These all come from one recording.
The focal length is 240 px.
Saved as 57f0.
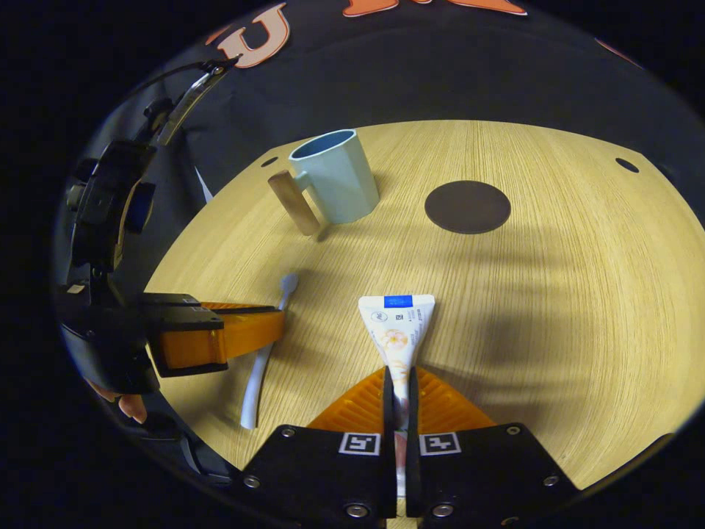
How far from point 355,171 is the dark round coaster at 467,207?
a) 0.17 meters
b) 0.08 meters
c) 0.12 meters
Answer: c) 0.12 meters
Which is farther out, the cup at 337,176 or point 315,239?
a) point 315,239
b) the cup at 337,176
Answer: a) point 315,239
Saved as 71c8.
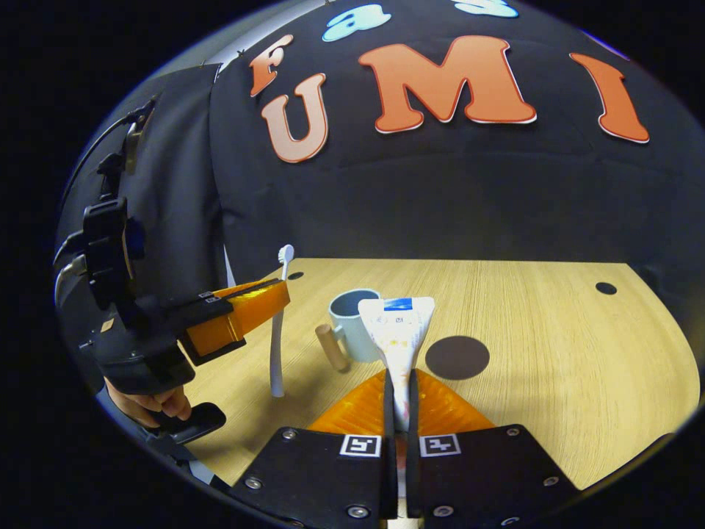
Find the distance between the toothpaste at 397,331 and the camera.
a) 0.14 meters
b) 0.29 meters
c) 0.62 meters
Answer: a) 0.14 meters
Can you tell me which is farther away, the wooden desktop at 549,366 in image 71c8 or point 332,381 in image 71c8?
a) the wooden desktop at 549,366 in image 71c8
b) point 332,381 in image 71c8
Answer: b) point 332,381 in image 71c8
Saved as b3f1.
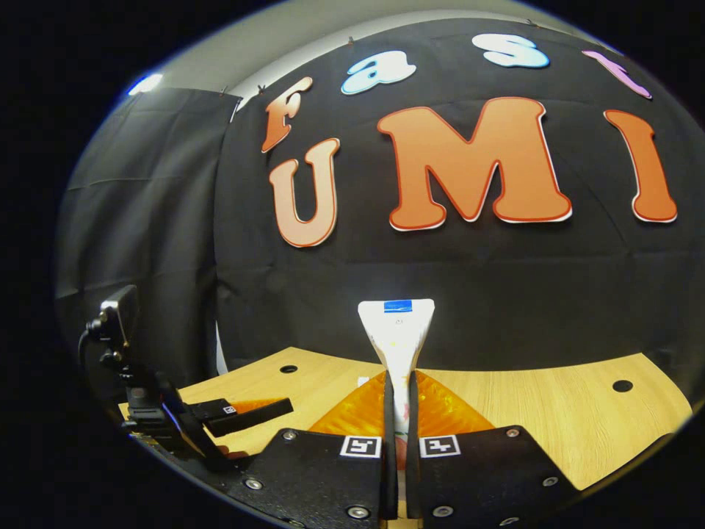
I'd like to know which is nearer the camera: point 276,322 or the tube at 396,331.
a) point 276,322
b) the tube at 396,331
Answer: b) the tube at 396,331
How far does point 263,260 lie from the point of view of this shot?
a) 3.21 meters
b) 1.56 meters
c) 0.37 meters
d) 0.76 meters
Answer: d) 0.76 meters
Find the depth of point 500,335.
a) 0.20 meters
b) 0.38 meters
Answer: b) 0.38 meters
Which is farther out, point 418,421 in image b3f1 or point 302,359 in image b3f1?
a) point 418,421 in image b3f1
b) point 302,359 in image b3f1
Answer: b) point 302,359 in image b3f1
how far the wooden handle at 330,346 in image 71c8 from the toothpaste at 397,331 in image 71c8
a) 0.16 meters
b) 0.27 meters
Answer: a) 0.16 meters
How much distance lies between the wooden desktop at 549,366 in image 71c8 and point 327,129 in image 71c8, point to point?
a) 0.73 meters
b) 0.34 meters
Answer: a) 0.73 meters
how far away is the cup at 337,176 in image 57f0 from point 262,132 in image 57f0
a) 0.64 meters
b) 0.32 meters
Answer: a) 0.64 meters
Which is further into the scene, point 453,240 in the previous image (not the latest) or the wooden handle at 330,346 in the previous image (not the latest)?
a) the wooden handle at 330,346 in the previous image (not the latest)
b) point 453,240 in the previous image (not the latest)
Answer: b) point 453,240 in the previous image (not the latest)
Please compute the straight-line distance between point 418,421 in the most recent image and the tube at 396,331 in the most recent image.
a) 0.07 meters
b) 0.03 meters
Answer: a) 0.07 meters
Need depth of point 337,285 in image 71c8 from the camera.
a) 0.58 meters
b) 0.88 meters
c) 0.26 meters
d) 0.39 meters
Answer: a) 0.58 meters
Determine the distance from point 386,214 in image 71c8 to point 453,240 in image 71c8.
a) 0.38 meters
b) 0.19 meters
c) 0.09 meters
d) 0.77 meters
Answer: b) 0.19 meters
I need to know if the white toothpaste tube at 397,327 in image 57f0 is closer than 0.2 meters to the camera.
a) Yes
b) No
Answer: a) Yes
